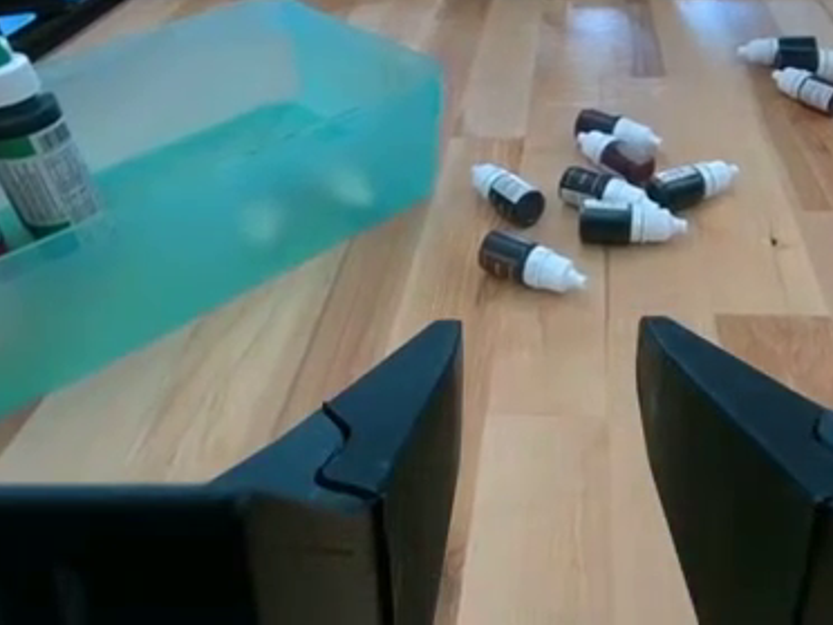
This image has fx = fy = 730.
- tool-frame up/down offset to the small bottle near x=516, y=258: 6.2 centimeters down
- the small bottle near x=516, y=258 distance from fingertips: 20.0 centimeters
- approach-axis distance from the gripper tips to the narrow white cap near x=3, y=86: 21.1 centimeters
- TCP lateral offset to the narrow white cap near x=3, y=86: 21.7 centimeters to the left
